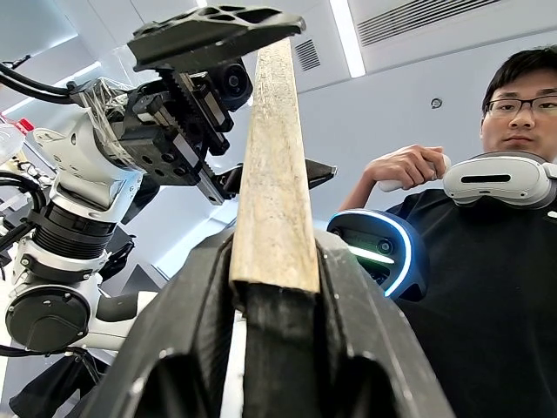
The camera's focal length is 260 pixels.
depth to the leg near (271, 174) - 89 mm.
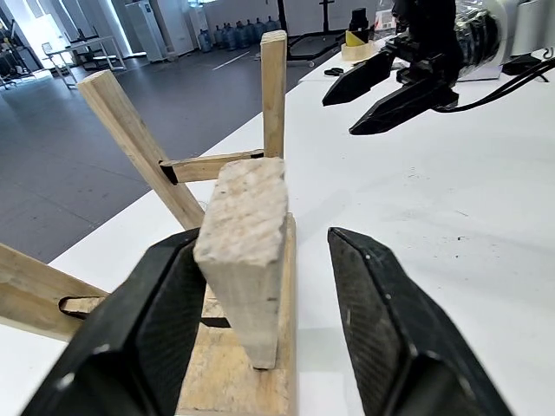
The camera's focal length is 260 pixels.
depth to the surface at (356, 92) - 279 mm.
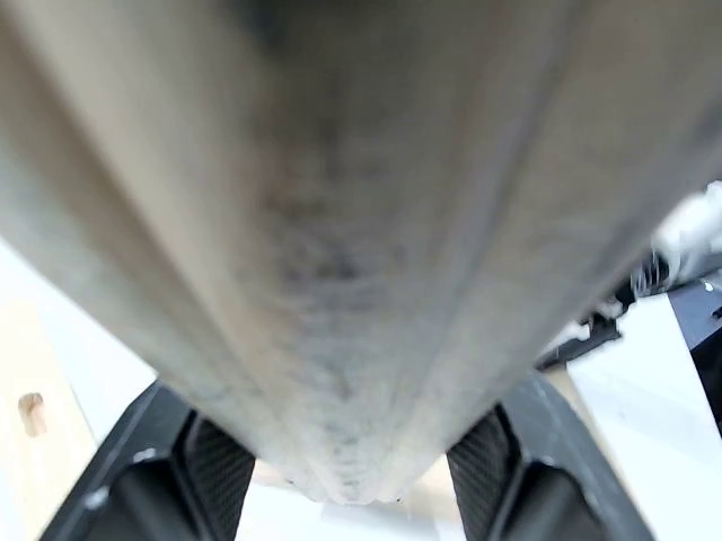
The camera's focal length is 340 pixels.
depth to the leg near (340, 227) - 34 mm.
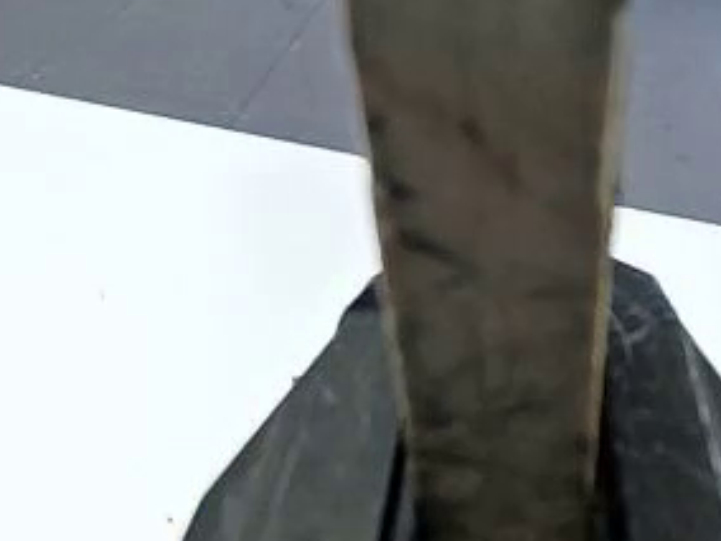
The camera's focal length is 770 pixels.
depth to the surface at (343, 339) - 73 mm.
